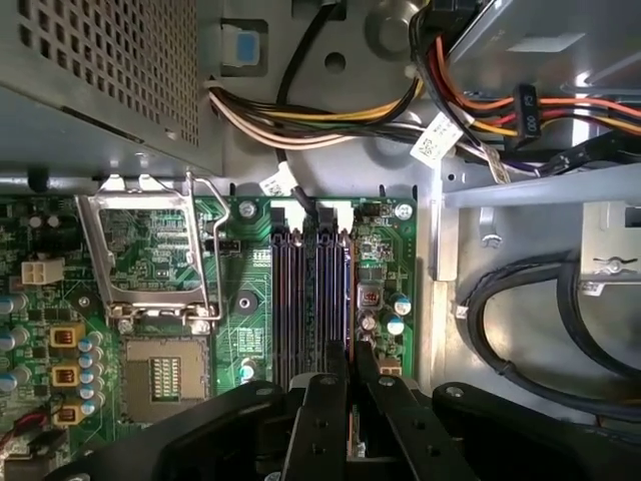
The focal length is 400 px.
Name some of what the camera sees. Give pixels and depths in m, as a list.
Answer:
- open CPU socket (138, 379): 0.186 m
- ram (350, 291): 0.174 m

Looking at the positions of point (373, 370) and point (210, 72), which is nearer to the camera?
point (373, 370)

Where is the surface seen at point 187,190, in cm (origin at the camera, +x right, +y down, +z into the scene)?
(-5.3, -2.2, 15.7)

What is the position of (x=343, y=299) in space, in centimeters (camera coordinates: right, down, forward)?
(0.9, 2.4, 17.4)

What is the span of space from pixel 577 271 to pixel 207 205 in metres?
0.168

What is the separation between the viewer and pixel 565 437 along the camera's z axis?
0.085 meters

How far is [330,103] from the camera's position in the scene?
18.9 cm

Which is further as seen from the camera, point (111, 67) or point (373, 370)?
point (373, 370)

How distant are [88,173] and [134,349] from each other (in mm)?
82

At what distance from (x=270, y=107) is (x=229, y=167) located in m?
0.036

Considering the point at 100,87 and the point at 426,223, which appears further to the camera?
the point at 426,223

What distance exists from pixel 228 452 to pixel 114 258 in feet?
0.394

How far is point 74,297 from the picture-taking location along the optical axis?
0.602 feet

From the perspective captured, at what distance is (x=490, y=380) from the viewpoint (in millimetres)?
208

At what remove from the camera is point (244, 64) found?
0.186 m

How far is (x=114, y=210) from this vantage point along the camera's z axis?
177 millimetres

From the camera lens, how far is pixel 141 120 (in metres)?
0.100

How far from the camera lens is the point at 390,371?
0.587 ft
